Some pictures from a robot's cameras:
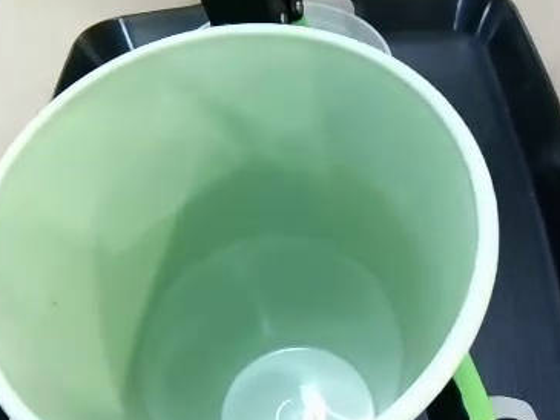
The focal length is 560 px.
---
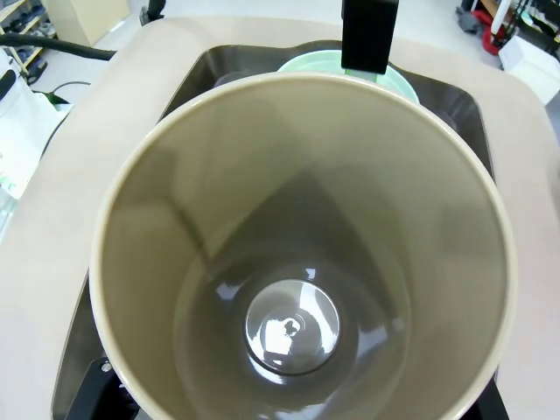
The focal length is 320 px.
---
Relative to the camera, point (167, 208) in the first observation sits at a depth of 13.9 centimetres.
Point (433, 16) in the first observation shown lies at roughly 33.7 centimetres from the camera.
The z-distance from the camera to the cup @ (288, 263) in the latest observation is 16.4 centimetres.
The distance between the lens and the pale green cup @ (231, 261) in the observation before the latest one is 16.2 centimetres.
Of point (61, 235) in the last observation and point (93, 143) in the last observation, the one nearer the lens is point (61, 235) in the last observation.
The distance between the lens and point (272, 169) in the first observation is 14.2 centimetres.
